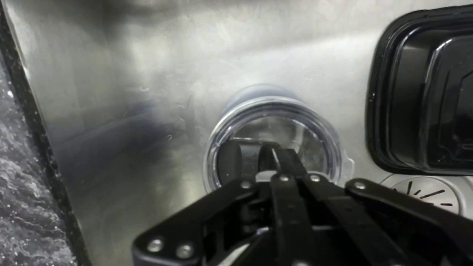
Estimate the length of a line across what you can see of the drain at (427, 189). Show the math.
Actual span ≈ 6.2 cm
Edge pixels: (403, 180), (458, 201)
Apparent span = √((458 − 403)² + (201 − 180)²) = 59 px
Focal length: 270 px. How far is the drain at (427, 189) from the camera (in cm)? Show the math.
Depth = focal length × actual span / apparent span = 270 × 6.2 / 59 = 28.4 cm
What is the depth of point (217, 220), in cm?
10.0
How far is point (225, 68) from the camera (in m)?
0.27
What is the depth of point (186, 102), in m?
0.28
